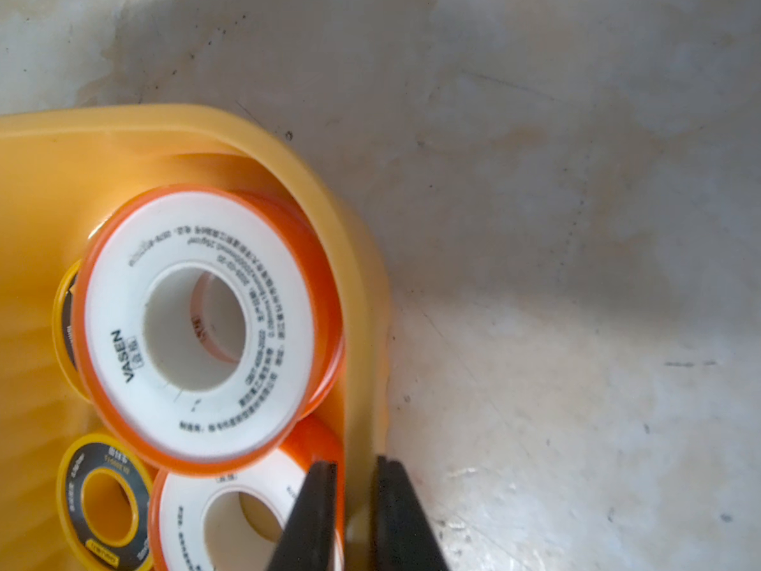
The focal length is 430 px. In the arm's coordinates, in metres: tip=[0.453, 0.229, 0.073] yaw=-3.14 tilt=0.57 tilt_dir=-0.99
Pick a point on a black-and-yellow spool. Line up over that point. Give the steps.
Black-and-yellow spool: at (103, 491)
Where the gripper would land: (394, 399)
Offset right in the picture ≈ -0.117 m
Offset up in the picture ≈ -0.045 m
Picture right, in the arm's axes = (cos(yaw), sin(yaw)) = (cos(-3.14), sin(-3.14)) = (-1.000, -0.002)
Picture up, in the arm's axes = (-sin(yaw), cos(yaw)) = (0.002, -1.000)
Move = offset right * picture right + offset up * picture up = -0.117 * (-1.000, -0.002) + (-0.045) * (0.002, -1.000) = (0.117, 0.045) m
New position = tip + move = (0.453, 0.229) + (0.117, 0.045) = (0.570, 0.274) m
Distance to move = sqrt(0.117^2 + 0.045^2) = 0.125 m
Lined up to begin with (within 0.02 m)? 0.125 >= 0.02, so no
